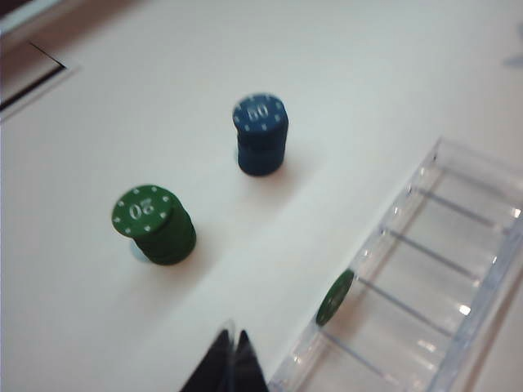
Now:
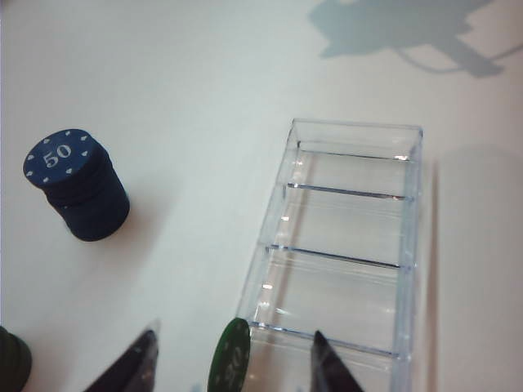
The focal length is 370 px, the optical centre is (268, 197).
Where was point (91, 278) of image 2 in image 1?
[246, 202]
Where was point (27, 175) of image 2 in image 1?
[234, 118]
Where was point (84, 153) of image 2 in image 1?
[276, 117]
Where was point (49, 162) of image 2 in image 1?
[251, 116]
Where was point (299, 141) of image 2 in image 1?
[436, 157]
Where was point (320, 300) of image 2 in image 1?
[410, 281]
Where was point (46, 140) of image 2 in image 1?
[252, 99]
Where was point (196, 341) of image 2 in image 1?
[309, 272]
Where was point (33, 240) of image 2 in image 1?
[211, 160]
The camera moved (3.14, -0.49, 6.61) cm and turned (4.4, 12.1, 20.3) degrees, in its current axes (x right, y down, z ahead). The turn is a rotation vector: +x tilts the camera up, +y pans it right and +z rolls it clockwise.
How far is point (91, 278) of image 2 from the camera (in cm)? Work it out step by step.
Match in image 1: (246, 202)
Lens distortion: small
Corrected for the turn = (246, 202) rotated by (-4.4, -12.1, -20.3) degrees = (175, 252)
Shift in x = 175 - 91 = 84 px
Pixels from centre = 175 - 268 = -93 px
Depth = (focal length · move right - pixels from centre · move ahead) / shift = (370 · 3.14 - (-93) · 6.61) / 84 = (1161.8 - (-614.73)) / 84 = 1776.53 / 84 = 21.1 cm
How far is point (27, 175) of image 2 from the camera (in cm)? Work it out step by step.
Match in image 1: (234, 118)
Lens distortion: small
Corrected for the turn = (234, 118) rotated by (-4.4, -12.1, -20.3) degrees = (133, 175)
Shift in x = 133 - 27 = 106 px
Pixels from centre = 133 - 268 = -135 px
Depth = (focal length · move right - pixels from centre · move ahead) / shift = (370 · 3.14 - (-135) · 6.61) / 106 = (1161.8 - (-892.35)) / 106 = 2054.15 / 106 = 19.4 cm
